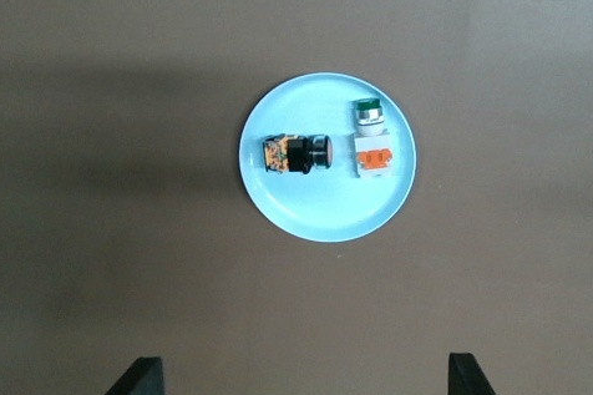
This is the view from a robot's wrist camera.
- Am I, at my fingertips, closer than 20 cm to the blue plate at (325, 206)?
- No.
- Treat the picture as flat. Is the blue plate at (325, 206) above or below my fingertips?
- Above.
